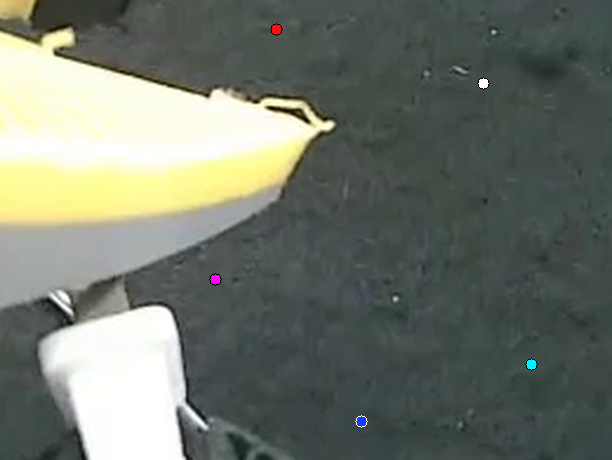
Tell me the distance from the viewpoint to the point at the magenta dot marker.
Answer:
about 24.6 cm
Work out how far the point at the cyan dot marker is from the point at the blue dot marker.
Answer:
about 4.4 cm
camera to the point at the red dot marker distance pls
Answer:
about 29.7 cm
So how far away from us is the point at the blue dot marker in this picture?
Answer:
about 23.2 cm
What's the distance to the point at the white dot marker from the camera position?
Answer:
about 29.9 cm
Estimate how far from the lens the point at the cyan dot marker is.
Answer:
about 24.9 cm
